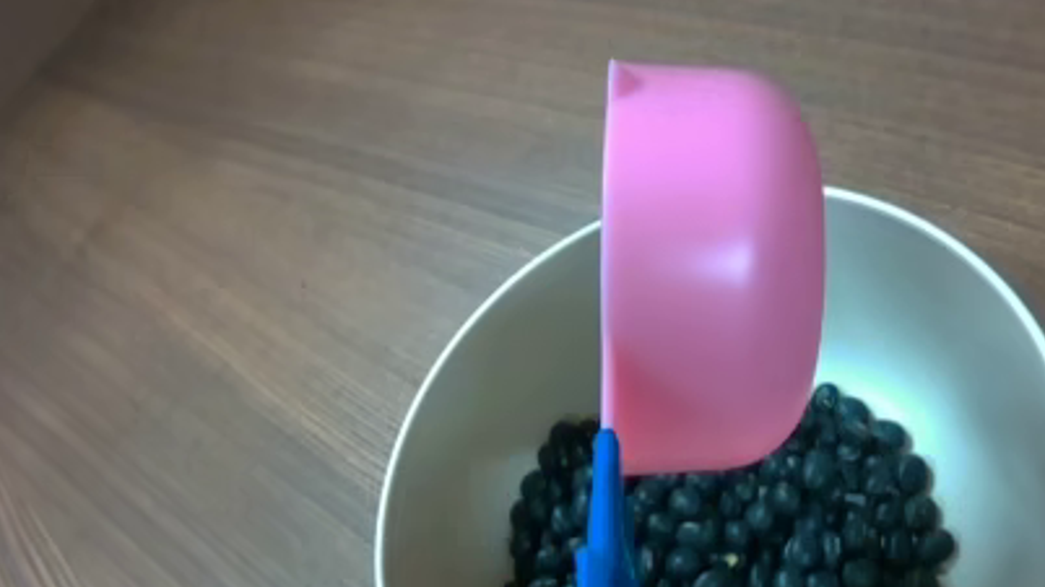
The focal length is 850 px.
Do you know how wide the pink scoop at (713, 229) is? That'd be about 1.4in.
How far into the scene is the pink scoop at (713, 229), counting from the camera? I'd say 5.1in.
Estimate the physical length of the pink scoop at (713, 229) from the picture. It's 2.7in long.
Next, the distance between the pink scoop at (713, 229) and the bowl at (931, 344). Just about 4.4in.
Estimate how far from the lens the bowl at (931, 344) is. The bowl at (931, 344) sits about 8.7in away.
